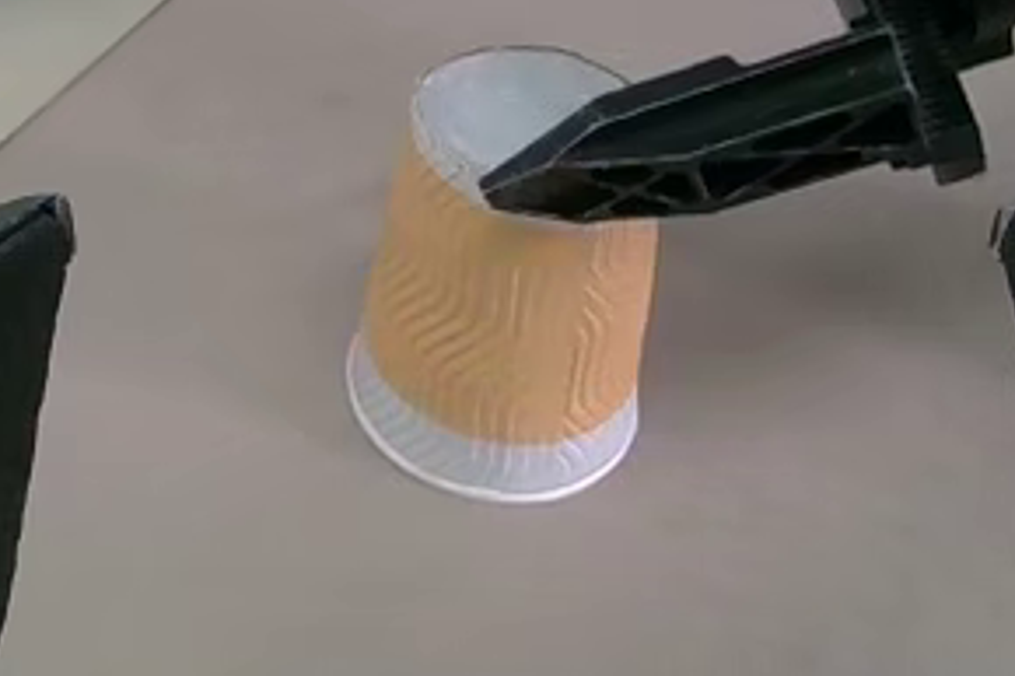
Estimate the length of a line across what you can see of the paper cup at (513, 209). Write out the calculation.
Physical size ≈ 10.3 cm
Edges: (480, 494), (533, 49)
Size in the image = √((533 − 480)² + (494 − 49)²) = 448 px
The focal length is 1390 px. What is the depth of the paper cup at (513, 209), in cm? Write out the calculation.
Distance = focal length × physical size ÷ size in the image = 1390 × 10.3 ÷ 448 = 32.0 cm
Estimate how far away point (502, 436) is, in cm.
30.8
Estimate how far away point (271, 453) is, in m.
0.32
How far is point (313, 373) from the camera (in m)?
0.34
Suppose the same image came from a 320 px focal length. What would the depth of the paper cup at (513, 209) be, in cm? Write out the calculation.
Distance = focal length × physical size ÷ size in the image = 320 × 10.3 ÷ 448 = 7.4 cm
